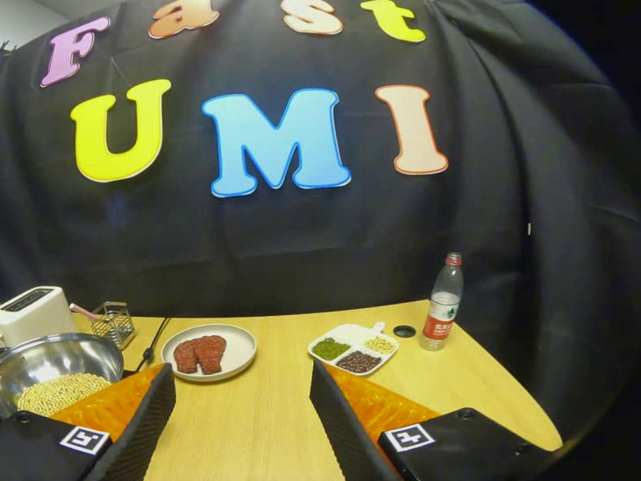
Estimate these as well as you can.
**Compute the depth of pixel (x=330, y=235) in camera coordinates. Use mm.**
It's roughly 744mm from the lens.

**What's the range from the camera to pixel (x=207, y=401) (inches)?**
Roughly 15.2in from the viewpoint.

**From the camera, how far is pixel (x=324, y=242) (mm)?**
I'd say 745mm.

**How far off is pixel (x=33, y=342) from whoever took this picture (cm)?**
26.5cm.

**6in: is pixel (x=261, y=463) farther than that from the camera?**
Yes

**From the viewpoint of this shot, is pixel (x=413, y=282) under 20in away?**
No

